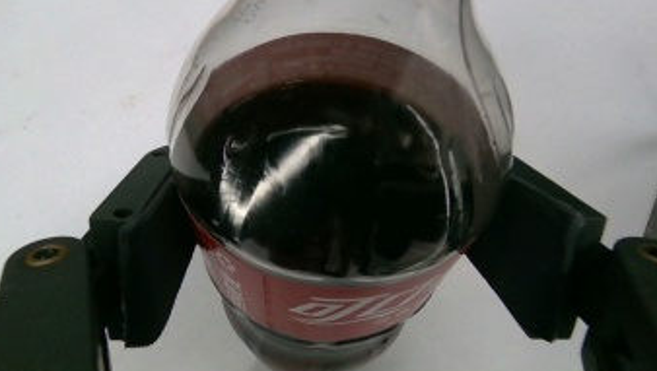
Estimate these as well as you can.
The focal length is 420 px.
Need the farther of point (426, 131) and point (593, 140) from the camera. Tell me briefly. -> Point (593, 140) is further away.
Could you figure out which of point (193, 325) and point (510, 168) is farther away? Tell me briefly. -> Farther: point (193, 325)
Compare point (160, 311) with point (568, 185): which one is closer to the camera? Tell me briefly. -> Point (160, 311) is in front.
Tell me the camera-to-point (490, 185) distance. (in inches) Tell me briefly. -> I'd say 3.3 inches.
